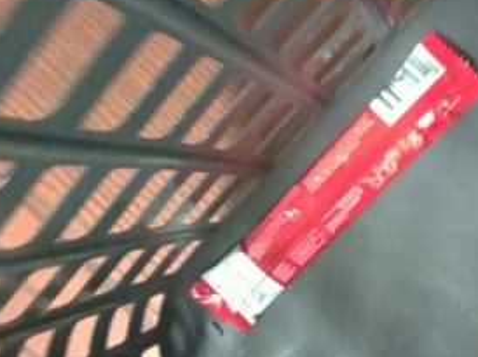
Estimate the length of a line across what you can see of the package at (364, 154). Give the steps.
Actual span ≈ 16.1 cm
Opposite edges: (211, 310), (462, 56)
Apparent span = √((462 - 211)² + (310 - 56)²) = 357 px
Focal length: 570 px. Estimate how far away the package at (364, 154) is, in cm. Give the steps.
Depth = focal length · actual span / apparent span = 570 · 16.1 / 357 = 25.7 cm
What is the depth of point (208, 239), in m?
0.262
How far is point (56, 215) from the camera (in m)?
0.147
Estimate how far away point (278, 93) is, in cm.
19.9
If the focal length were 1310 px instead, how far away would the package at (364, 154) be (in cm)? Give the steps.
Depth = focal length · actual span / apparent span = 1310 · 16.1 / 357 = 59.1 cm
